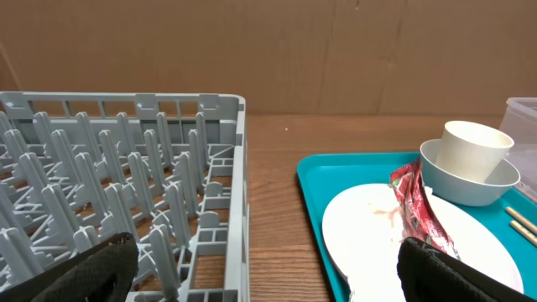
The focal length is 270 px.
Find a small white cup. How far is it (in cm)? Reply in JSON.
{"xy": [476, 145], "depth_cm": 33.1}
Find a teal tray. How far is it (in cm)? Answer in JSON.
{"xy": [331, 172], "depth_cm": 42.0}
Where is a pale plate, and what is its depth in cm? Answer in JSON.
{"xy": [361, 247], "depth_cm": 28.4}
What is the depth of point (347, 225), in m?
0.306
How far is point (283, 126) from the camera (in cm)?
56.7
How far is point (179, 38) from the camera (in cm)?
53.6
